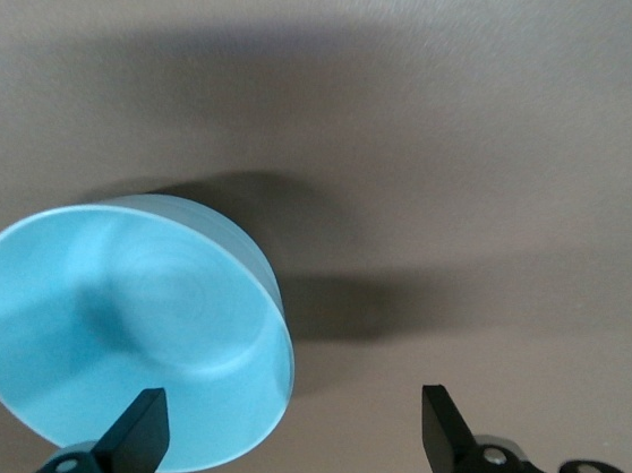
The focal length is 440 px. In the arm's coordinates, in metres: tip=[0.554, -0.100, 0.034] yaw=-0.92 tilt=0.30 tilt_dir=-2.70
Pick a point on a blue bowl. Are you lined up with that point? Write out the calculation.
Blue bowl: pixel (129, 343)
Going straight down, the gripper lands at: (296, 390)
Gap right in the picture ≈ -0.086 m
Gap up in the picture ≈ -0.011 m (as if seen from straight overhead; perspective puts the point's pixel above the landing spot)
Picture right, in the arm's axes = (cos(yaw), sin(yaw)) = (cos(-0.92), sin(-0.92)) = (0.606, -0.796)
Picture up, in the arm's axes = (-sin(yaw), cos(yaw)) = (0.796, 0.606)
Move = gap right × picture right + gap up × picture up = -0.086 × (0.606, -0.796) + (-0.011) × (0.796, 0.606) = (-0.061, 0.062) m
New position = tip + move = (0.554, -0.100) + (-0.061, 0.062) = (0.493, -0.038) m
Distance to move = √((-0.061)² + 0.062²) = 0.087 m
Lined up (within 0.02 m)? 0.087 ≥ 0.02, so no
